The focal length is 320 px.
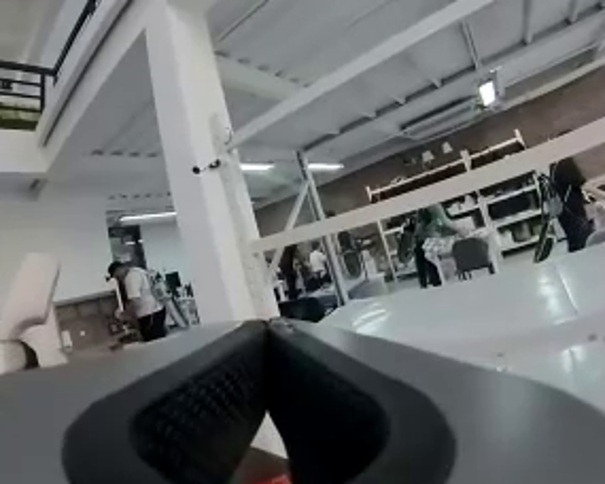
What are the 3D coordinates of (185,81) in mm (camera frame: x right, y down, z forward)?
(-491, -663, 1175)

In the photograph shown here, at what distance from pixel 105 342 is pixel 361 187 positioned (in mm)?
4774

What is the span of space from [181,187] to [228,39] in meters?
1.418

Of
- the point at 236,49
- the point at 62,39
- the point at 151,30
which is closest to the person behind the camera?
the point at 151,30

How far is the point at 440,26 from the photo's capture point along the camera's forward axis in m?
0.703

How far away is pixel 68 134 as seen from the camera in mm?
2101

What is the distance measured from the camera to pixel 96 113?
197.4 centimetres

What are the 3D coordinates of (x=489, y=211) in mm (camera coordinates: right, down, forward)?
(3191, -412, 5188)

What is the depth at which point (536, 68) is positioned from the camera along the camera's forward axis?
12.872 ft

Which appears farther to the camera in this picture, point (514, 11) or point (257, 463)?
point (257, 463)

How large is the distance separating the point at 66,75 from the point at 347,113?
211.6cm

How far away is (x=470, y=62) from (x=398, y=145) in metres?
4.214

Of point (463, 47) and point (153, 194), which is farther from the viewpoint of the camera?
point (153, 194)

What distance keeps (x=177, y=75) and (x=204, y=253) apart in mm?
759

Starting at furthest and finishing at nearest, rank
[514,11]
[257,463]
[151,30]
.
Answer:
1. [151,30]
2. [257,463]
3. [514,11]

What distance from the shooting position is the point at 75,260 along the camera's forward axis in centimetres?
385.0

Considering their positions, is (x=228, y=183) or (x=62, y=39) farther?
(x=62, y=39)

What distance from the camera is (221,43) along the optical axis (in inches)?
77.48

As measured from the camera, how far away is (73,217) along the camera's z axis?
3.864 metres

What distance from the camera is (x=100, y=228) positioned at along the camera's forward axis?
4164 millimetres

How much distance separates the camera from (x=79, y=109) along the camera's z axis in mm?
1885

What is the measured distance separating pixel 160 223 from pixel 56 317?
2091 millimetres

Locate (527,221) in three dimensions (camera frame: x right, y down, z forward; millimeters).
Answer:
(3727, -180, 4885)
